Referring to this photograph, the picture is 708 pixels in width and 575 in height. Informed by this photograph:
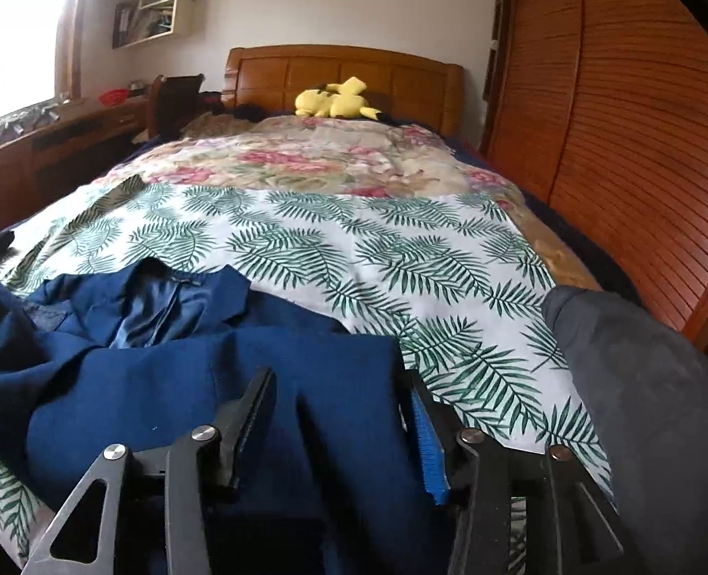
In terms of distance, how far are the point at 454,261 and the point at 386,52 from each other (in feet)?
5.410

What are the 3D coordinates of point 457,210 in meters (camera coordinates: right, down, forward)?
(0.206, -0.152, 0.585)

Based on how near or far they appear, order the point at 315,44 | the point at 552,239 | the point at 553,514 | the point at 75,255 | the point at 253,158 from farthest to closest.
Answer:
the point at 315,44, the point at 253,158, the point at 552,239, the point at 75,255, the point at 553,514

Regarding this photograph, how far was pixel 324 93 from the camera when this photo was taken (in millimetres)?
1435

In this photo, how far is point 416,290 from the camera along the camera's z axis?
1.279 feet

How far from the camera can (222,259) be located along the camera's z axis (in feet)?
1.348

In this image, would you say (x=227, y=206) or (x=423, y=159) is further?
(x=423, y=159)

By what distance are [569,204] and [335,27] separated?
163.4 centimetres

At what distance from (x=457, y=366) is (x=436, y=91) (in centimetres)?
176.7

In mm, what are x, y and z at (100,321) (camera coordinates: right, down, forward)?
(-279, 36, 259)

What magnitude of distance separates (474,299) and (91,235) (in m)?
0.659

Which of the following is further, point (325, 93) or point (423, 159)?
point (325, 93)

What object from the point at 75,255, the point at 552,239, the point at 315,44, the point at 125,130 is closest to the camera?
the point at 75,255

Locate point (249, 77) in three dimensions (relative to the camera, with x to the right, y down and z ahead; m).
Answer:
(-0.607, -1.278, 1.498)

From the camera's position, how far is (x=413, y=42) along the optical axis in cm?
140.9

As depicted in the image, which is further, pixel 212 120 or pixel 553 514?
pixel 212 120

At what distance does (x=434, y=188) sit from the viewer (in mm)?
704

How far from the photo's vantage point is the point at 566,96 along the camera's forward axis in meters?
0.673

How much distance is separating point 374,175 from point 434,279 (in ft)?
1.608

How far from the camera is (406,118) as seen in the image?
1561 millimetres

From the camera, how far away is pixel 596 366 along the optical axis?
0.212 meters

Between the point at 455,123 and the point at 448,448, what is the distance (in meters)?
1.911

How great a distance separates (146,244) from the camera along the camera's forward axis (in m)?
0.426
